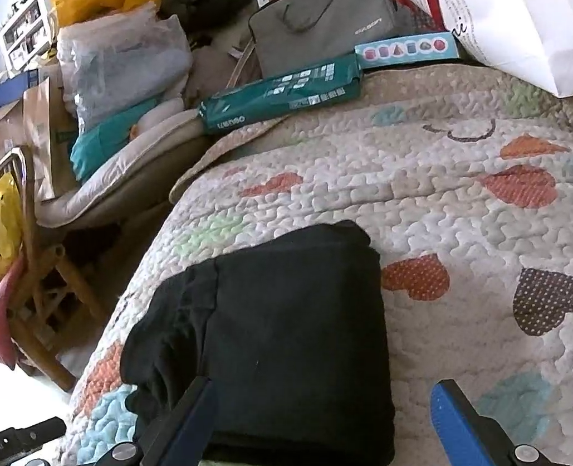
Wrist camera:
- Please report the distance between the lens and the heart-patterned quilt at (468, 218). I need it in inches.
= 12.3
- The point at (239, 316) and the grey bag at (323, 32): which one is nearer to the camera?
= point at (239, 316)
